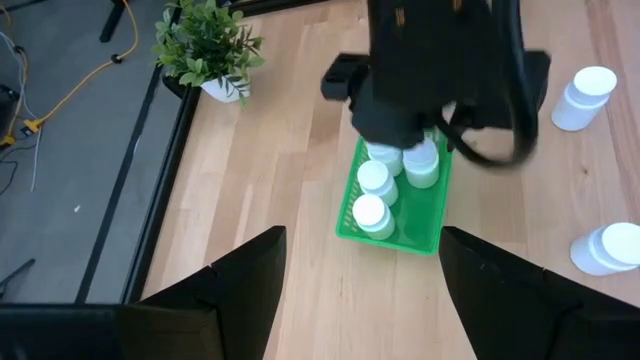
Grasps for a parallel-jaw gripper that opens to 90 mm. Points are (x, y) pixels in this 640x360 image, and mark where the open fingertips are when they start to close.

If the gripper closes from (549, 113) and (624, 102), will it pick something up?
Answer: Yes

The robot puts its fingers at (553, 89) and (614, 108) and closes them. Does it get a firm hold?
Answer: Yes

